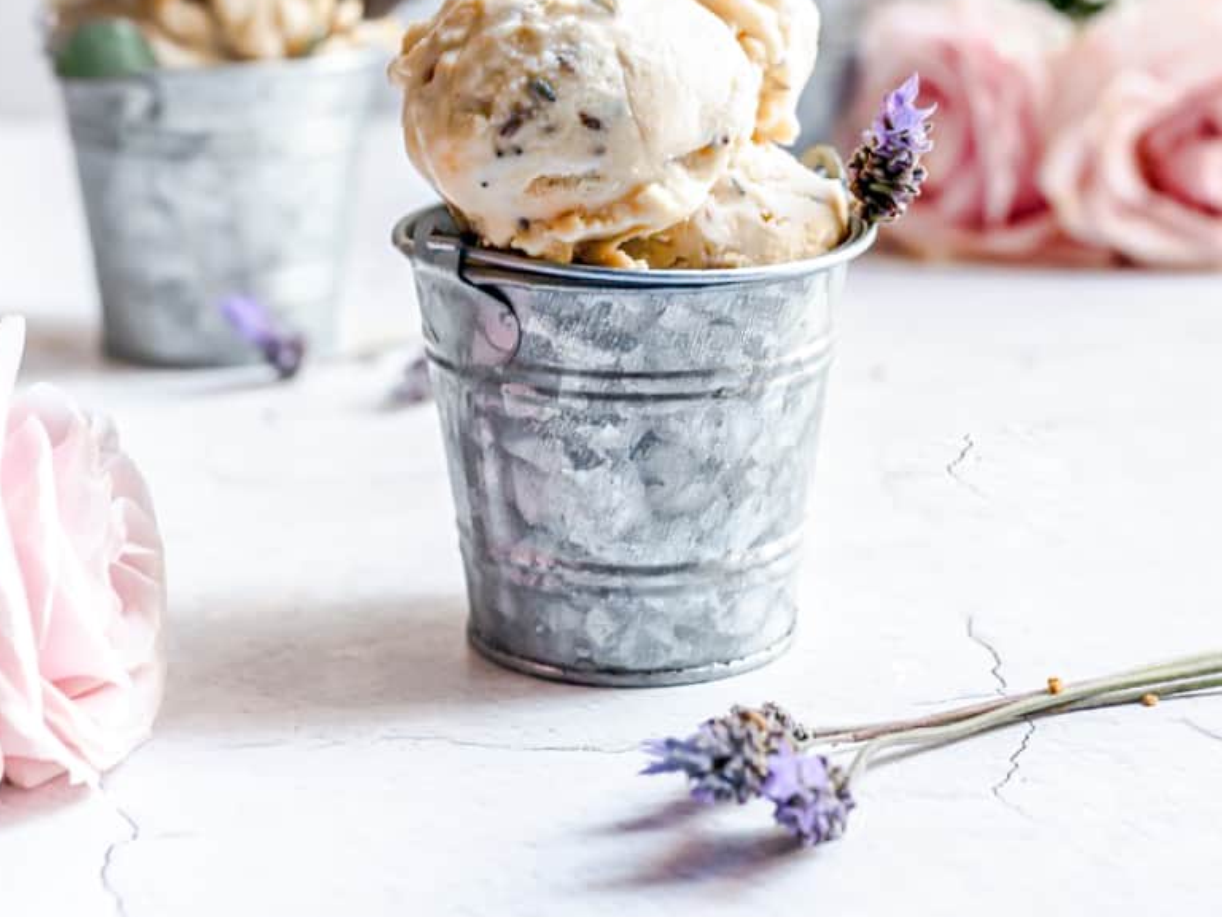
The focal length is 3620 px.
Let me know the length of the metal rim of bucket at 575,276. 68 mm
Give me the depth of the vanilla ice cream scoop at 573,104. 526 mm
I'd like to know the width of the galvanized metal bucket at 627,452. 64 mm
